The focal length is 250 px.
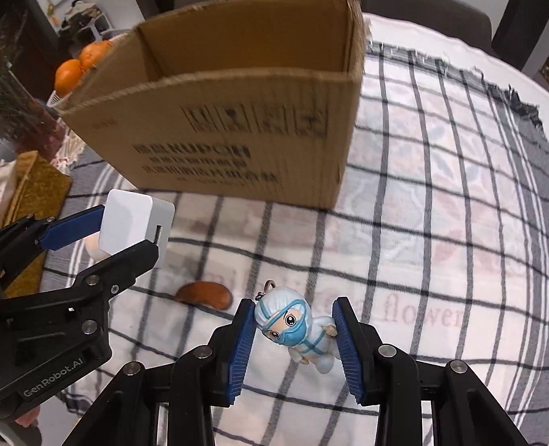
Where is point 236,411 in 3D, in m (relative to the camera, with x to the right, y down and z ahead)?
(-0.038, 0.168, 0.172)

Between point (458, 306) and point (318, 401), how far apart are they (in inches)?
6.27

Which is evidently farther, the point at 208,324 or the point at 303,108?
the point at 208,324

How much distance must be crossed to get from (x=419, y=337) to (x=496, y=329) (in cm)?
10.2

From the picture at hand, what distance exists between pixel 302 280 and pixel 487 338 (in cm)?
20.7

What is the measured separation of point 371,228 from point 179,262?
0.19 meters

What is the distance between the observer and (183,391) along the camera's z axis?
5.6 cm

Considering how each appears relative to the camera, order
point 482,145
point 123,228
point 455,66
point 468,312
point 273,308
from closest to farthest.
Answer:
point 273,308
point 123,228
point 468,312
point 482,145
point 455,66

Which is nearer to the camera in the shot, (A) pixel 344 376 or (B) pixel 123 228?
(B) pixel 123 228

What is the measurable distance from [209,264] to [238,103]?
0.15 metres

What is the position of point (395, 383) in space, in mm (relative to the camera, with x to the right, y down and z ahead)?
(35, 47, 54)

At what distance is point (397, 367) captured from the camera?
0.06 meters

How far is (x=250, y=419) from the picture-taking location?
168mm

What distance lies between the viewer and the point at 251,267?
8.64 inches

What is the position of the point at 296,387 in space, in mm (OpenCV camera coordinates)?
(17, 139, 176)

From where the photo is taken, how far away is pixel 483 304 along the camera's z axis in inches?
6.75

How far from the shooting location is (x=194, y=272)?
8.86 inches

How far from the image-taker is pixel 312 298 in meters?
0.20

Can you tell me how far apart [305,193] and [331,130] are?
8.4 centimetres

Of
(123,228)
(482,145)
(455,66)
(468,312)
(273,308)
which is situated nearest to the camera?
(273,308)

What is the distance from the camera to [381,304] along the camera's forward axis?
0.19m

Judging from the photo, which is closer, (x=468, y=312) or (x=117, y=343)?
(x=468, y=312)

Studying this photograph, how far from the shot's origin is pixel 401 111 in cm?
26.6
